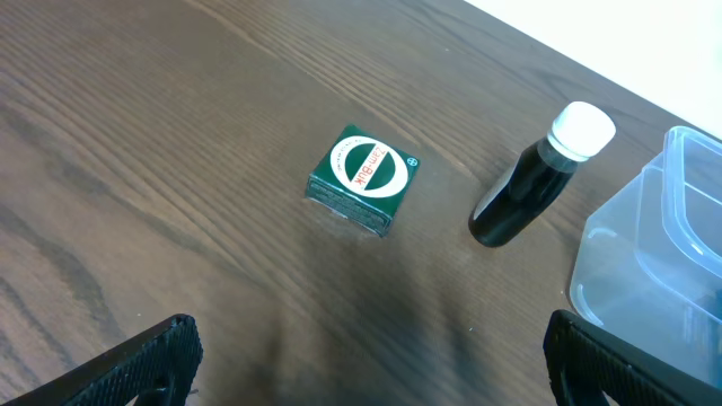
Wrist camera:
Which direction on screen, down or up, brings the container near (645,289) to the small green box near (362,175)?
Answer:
up
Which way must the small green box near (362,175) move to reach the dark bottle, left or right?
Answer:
right
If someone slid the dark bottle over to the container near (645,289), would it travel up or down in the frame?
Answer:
down
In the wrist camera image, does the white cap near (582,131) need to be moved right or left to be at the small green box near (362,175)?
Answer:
left
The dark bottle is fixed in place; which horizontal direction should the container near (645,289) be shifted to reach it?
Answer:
left
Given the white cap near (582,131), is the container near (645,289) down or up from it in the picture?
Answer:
down
